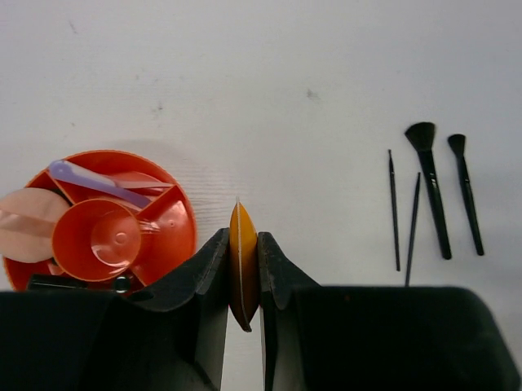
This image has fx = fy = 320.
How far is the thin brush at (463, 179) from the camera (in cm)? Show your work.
Actual size ≈ 15.0 cm
Endpoints: (456, 134), (473, 239)
Size in pixels = √((473 − 456)² + (239 − 134)²) = 106 px
Depth = focal length × actual size / size in pixels = 320 × 15.0 / 106 = 45.3 cm
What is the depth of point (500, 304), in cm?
43.8
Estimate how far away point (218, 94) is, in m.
0.39
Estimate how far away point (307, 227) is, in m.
0.39
